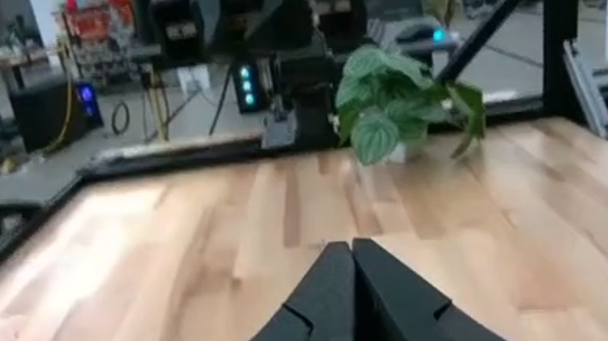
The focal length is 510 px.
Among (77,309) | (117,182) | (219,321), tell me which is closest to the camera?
(219,321)

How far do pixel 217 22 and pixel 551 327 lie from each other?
1.103 feet

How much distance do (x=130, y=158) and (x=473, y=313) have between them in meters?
0.64

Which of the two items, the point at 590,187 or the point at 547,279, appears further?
the point at 590,187

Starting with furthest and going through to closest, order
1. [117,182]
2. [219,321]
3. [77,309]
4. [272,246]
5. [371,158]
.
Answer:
[117,182] > [371,158] > [272,246] > [77,309] > [219,321]

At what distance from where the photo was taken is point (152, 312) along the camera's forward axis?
0.43 metres

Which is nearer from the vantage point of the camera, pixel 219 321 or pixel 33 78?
pixel 219 321

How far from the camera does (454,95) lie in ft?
2.19

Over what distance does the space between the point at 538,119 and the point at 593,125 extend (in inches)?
3.62

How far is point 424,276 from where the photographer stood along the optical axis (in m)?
0.42

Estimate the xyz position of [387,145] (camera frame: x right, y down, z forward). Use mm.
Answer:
(96, -29, 584)

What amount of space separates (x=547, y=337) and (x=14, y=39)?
5.05 m

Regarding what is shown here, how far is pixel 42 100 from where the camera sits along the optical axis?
447.7 centimetres

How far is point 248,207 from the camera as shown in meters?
0.61

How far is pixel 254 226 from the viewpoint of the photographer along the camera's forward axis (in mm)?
557

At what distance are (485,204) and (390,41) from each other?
0.81 metres

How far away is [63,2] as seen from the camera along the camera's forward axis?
447.5 centimetres

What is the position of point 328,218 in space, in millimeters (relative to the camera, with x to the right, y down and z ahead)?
(26, 52, 549)

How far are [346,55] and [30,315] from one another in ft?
1.63

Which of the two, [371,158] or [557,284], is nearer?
[557,284]

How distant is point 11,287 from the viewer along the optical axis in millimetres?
510

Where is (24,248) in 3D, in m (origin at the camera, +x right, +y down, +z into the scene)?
(-0.335, 0.093, 0.599)

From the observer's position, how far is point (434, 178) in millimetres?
605
